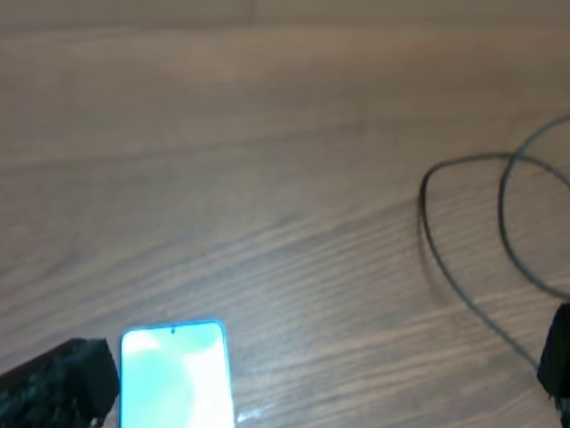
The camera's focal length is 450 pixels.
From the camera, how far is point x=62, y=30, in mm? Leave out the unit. 460
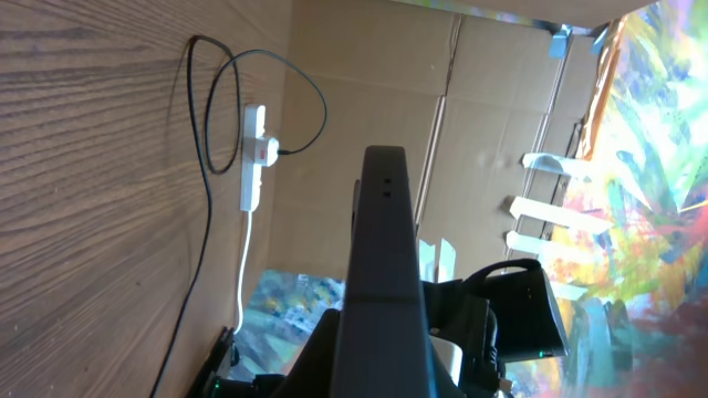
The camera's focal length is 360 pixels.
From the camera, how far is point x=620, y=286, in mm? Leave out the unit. 1174
